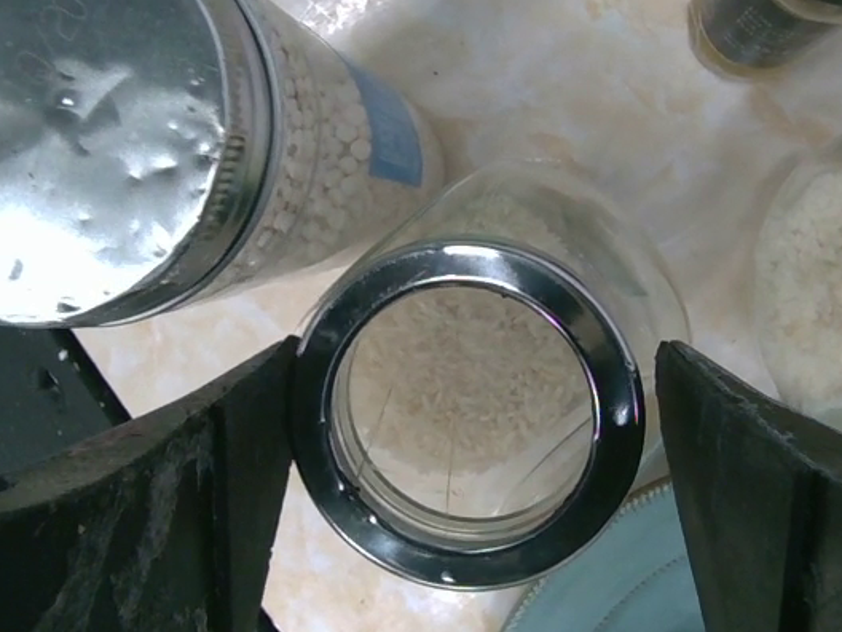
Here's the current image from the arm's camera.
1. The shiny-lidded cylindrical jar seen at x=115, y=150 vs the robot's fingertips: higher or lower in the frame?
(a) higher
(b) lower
(a) higher
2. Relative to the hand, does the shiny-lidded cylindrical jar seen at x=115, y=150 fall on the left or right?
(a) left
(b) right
(a) left
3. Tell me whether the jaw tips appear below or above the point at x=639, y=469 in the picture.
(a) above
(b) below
(a) above
